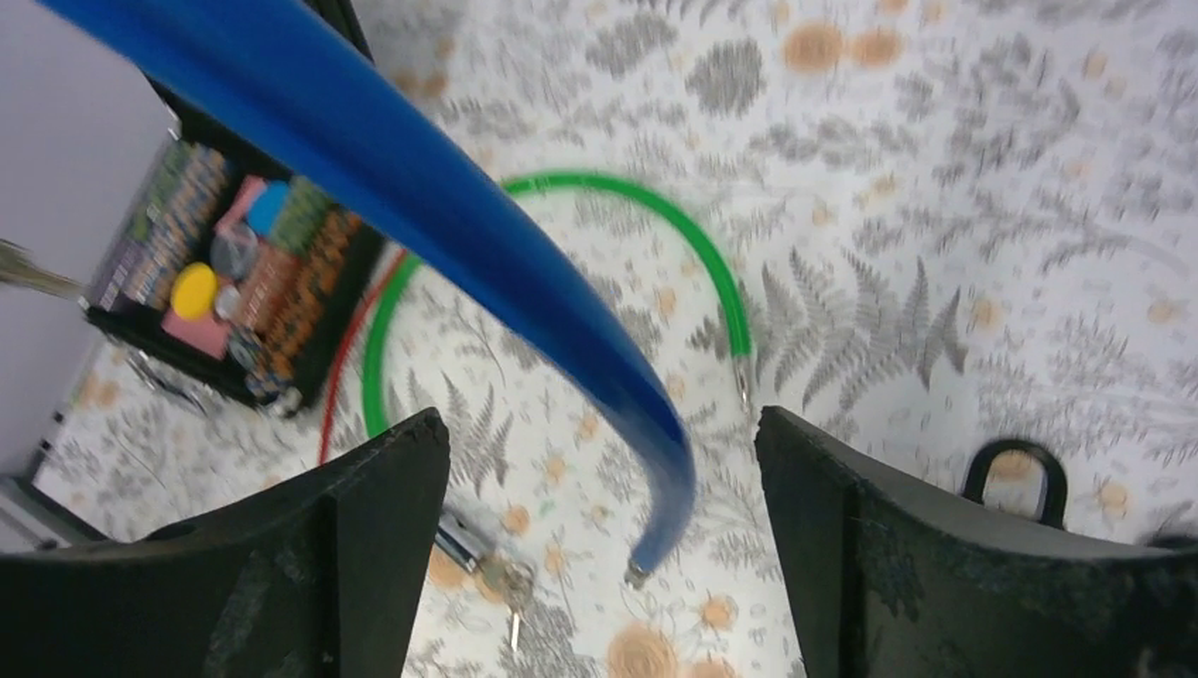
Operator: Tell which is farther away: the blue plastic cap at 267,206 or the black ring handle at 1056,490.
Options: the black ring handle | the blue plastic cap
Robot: the blue plastic cap
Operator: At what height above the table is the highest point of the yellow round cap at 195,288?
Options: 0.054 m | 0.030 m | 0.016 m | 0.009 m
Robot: 0.030 m
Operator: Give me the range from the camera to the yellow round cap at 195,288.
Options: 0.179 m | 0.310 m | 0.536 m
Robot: 0.536 m
